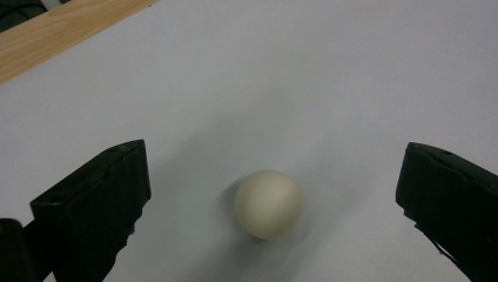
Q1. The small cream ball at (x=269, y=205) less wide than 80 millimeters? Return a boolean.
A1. True

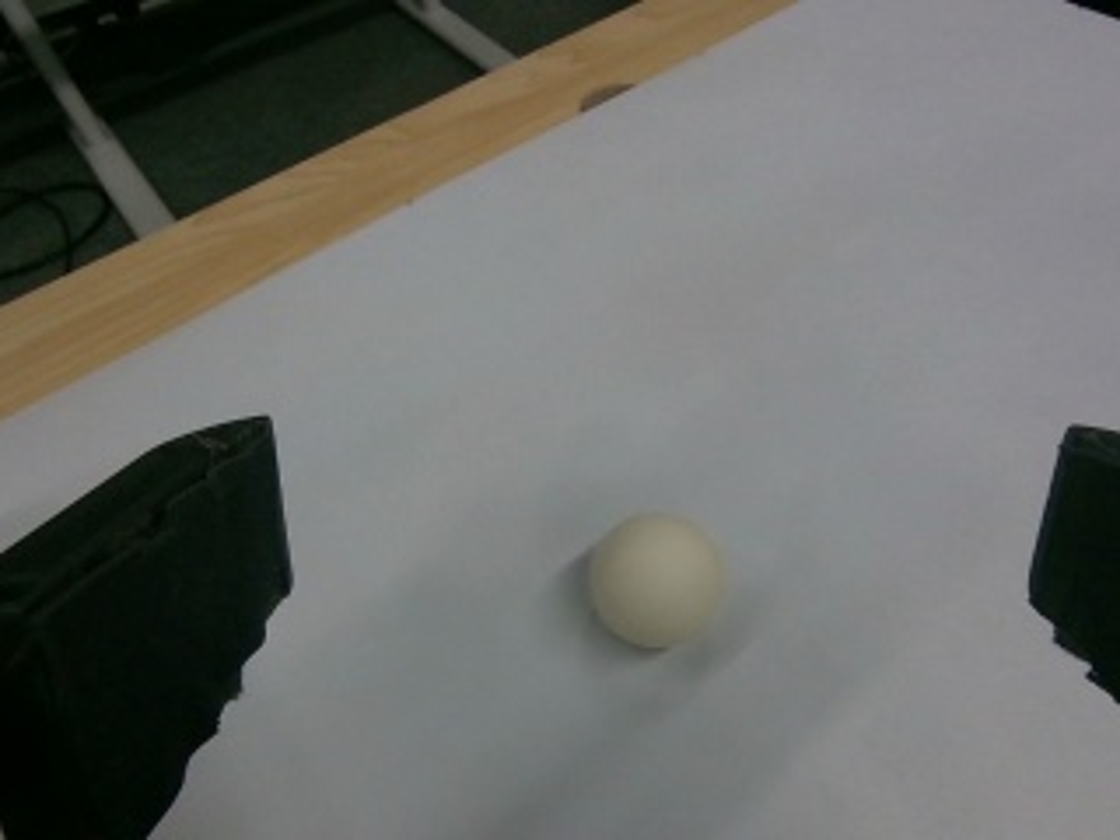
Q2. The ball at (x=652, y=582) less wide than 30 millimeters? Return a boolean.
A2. False

